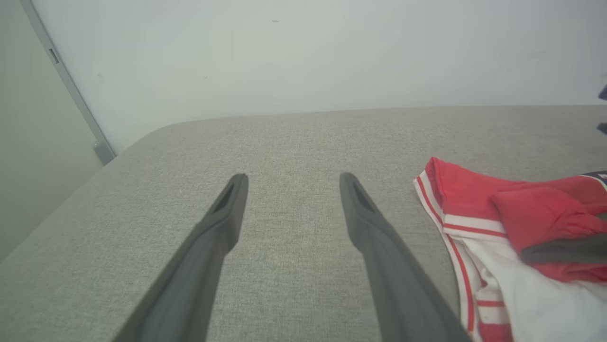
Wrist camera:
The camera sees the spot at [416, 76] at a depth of fifty-nine centimetres.
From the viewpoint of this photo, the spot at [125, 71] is sixty-two centimetres away.
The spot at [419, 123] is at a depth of thirty-nine centimetres.
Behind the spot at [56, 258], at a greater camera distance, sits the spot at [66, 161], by forty-one centimetres.
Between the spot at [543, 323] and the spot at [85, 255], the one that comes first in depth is the spot at [543, 323].
